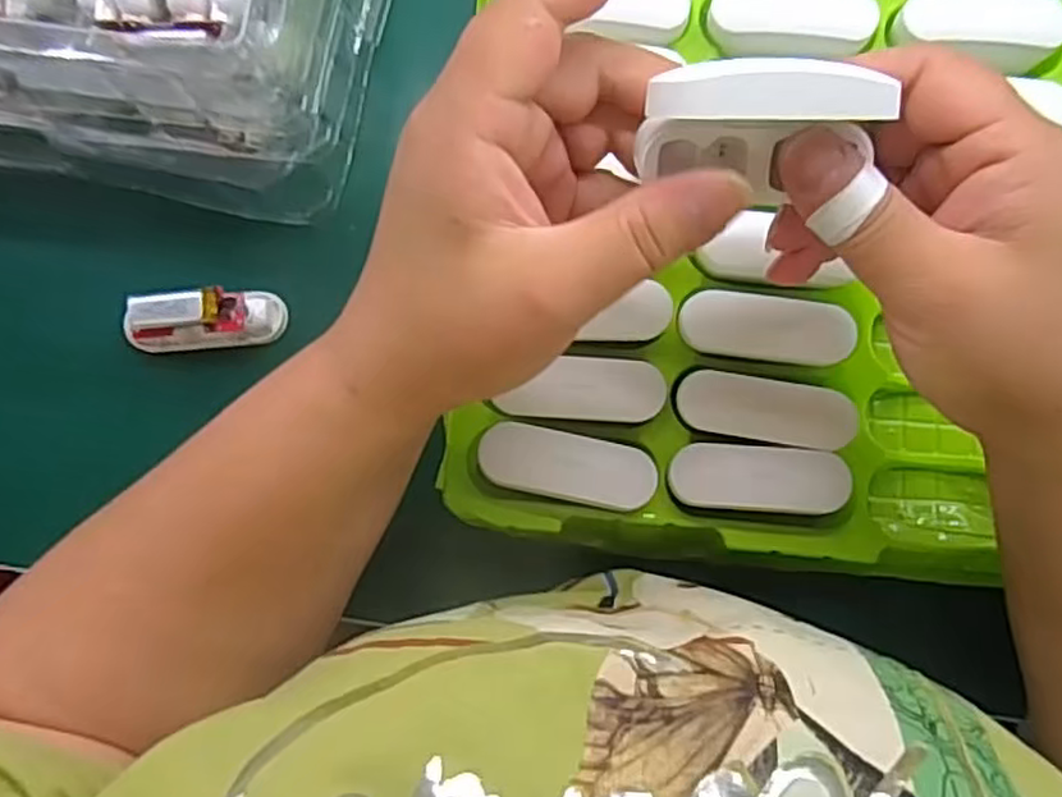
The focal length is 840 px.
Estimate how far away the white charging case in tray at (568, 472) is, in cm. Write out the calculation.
Endpoints: (477, 448), (657, 487)
Actual span ≈ 6.8 cm
Span in the image = √((657 − 477)² + (487 − 448)²) = 184 px
Depth = focal length × actual span / span in the image = 840 × 6.8 / 184 = 31.0 cm
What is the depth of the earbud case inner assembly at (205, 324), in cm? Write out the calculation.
Endpoints: (122, 326), (289, 312)
Actual span ≈ 6.7 cm
Span in the image = √((289 − 122)² + (326 − 312)²) = 168 px
Depth = focal length × actual span / span in the image = 840 × 6.7 / 168 = 33.5 cm
